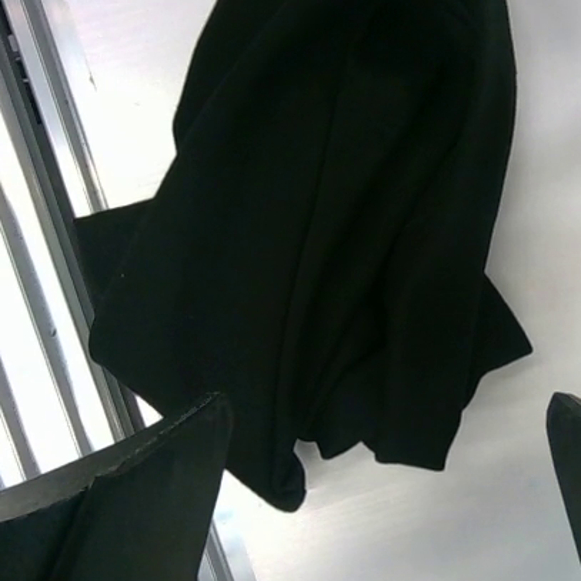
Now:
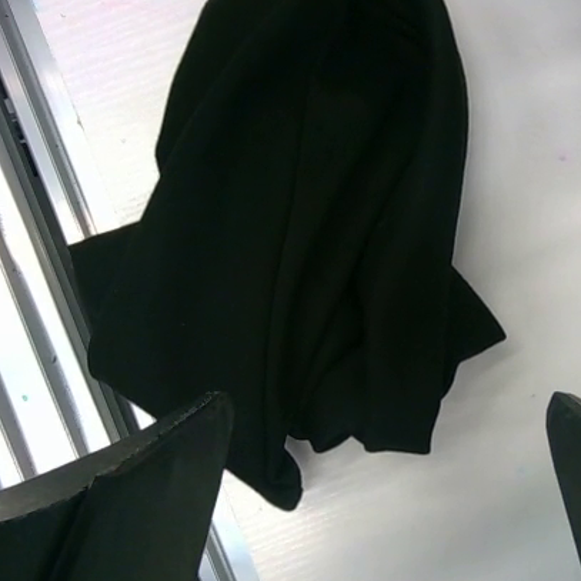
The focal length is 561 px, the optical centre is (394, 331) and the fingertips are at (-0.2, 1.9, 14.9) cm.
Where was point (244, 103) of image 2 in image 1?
[274, 80]
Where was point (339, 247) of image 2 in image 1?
[366, 244]
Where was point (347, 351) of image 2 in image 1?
[366, 357]
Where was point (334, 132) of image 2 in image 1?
[369, 116]
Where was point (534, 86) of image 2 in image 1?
out of view
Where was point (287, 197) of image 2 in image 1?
[313, 186]
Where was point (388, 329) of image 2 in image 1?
[413, 337]
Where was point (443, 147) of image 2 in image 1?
[487, 144]
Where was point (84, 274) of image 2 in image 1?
[90, 252]
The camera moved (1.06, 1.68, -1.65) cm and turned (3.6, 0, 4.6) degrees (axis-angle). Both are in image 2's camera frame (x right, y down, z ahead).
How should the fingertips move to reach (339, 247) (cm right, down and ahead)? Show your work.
Match in image 1: (366, 244)
Lens distortion: small
Corrected for the turn = (366, 244) rotated by (-3.6, 0, -4.6) degrees = (361, 282)
Parallax in y = 282 - 247 = 35 px
Pixels from centre = 282 - 331 = -49 px
Depth = (focal length * move down - pixels from centre * move ahead) / parallax = (561 * 1.68 - (-49) * (-1.65)) / 35 = (942.48 - 80.85) / 35 = 861.63 / 35 = 24.6 cm
Right of the camera = (x - centre x) * depth / focal length = (339 - 394) * 24.6 / 561 = -2.4 cm
Down from the camera = (y - centre y) * depth / focal length = (247 - 331) * 24.6 / 561 = -3.7 cm
Offset = (right, down, depth) - fingertips = (-2.4, -3.7, 24.6) - (-0.2, 1.9, 14.9) = (-2.2, -5.6, 9.7) cm
Is that point where the fingertips would close? no
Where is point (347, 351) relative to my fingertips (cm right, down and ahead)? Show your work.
Match in image 1: (366, 357)
Lens distortion: small
Corrected for the turn = (366, 357) rotated by (-3.6, 0, -4.6) degrees = (369, 395)
Parallax in y = 395 - 351 = 44 px
Pixels from centre = 395 - 331 = 64 px
Depth = (focal length * move down - pixels from centre * move ahead) / parallax = (561 * 1.68 - 64 * (-1.65)) / 44 = (942.48 - (-105.6)) / 44 = 1048.08 / 44 = 23.8 cm
Right of the camera = (x - centre x) * depth / focal length = (347 - 394) * 23.8 / 561 = -2.0 cm
Down from the camera = (y - centre y) * depth / focal length = (351 - 331) * 23.8 / 561 = 0.8 cm
Offset = (right, down, depth) - fingertips = (-2.0, 0.8, 23.8) - (-0.2, 1.9, 14.9) = (-1.8, -1.1, 8.9) cm
Is that point where the fingertips would close? no
